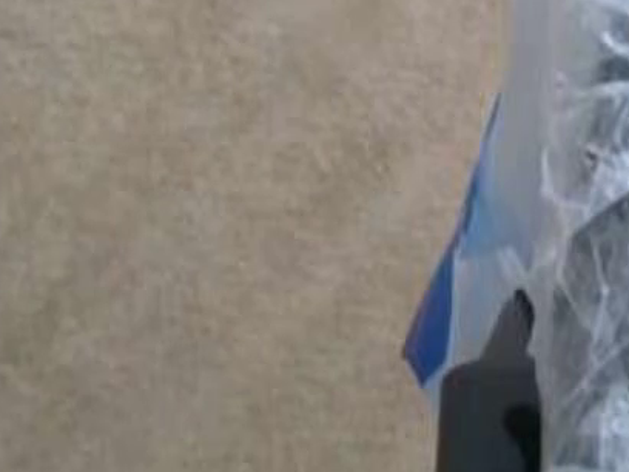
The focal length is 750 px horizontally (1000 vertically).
The picture puts the point at x=373, y=136 at a depth of 562 mm.
From where the picture was taken, the point at x=307, y=246 is about 518 mm away.
The point at x=350, y=182 lies at roughly 543 mm from the camera.
From the look of it, the point at x=571, y=188 is 107 mm from the camera.
The distance from the camera to the point at x=131, y=165 is 522 mm.
